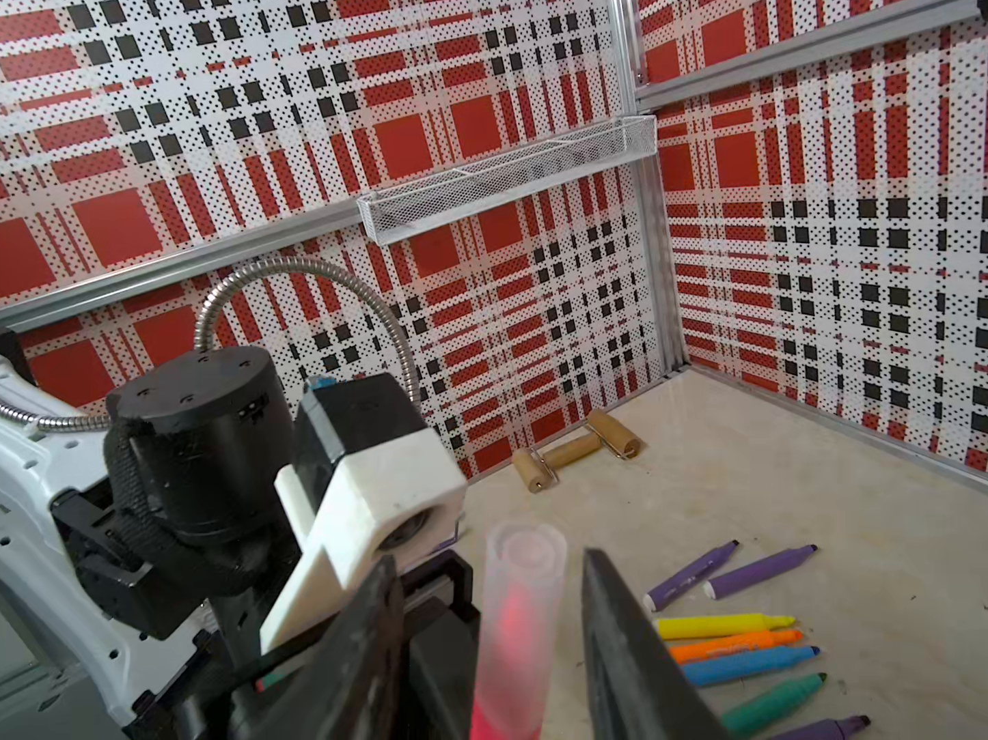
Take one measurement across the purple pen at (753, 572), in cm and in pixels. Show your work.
Physical size ≈ 12.2 cm
Edge pixels: (706, 592), (816, 547)
Apparent size = √((816 - 706)² + (592 - 547)²) = 119 px
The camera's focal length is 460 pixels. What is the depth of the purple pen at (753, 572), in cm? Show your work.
Distance = focal length · physical size / apparent size = 460 · 12.2 / 119 = 47.2 cm
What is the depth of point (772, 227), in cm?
64.8
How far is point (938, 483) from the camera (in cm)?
50.0
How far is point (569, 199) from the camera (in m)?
0.765
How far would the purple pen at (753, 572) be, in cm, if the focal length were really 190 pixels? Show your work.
Distance = focal length · physical size / apparent size = 190 · 12.2 / 119 = 19.5 cm
